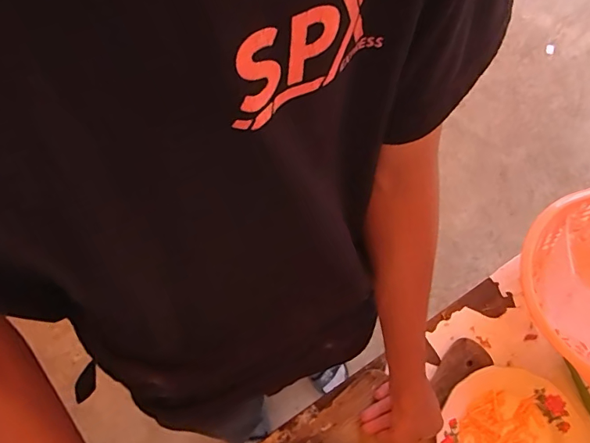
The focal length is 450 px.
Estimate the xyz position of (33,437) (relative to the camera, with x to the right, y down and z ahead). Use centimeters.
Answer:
(-18.9, 15.8, 35.1)

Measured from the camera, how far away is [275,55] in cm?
17.8

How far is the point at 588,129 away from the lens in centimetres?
144.1

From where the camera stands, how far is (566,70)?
1.517 metres

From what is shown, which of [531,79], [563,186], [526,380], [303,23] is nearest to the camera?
[303,23]

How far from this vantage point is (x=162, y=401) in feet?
1.363

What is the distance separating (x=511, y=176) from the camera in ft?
4.710

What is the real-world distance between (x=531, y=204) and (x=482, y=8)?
1.313 meters

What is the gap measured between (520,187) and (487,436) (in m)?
1.088

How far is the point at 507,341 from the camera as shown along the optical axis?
1.938ft

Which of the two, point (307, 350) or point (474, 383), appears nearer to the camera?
point (307, 350)

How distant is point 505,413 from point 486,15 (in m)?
0.498

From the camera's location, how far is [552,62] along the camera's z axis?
5.041 feet

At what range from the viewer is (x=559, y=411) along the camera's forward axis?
534mm

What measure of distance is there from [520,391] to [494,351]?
0.057m

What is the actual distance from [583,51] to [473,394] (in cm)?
152.0

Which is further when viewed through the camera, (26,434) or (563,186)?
(563,186)

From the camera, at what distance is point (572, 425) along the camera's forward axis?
532mm

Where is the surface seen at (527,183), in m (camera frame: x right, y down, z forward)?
(0.779, -0.125, 1.418)

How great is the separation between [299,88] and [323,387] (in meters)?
1.156

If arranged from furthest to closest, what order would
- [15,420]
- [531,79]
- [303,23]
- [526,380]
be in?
[531,79], [526,380], [15,420], [303,23]

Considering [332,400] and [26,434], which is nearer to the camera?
[26,434]

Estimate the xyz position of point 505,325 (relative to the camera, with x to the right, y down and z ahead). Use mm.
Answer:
(295, 145, 598)
